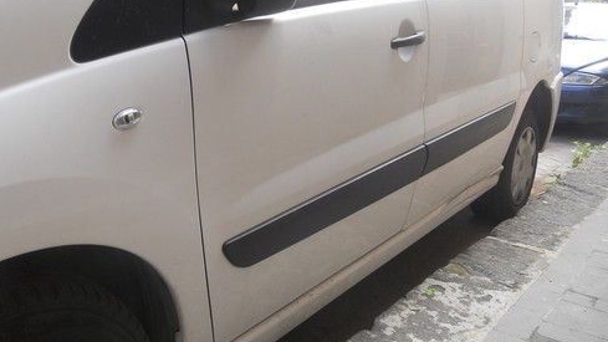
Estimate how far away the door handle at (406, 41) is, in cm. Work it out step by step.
Edge pixels: (390, 46), (425, 35)
Physical span ≈ 11.4 cm
Span in the image = √((425 - 390)² + (46 - 35)²) = 37 px
Focal length ≈ 580 px
Depth = focal length · physical span / span in the image = 580 · 11.4 / 37 = 178.7 cm
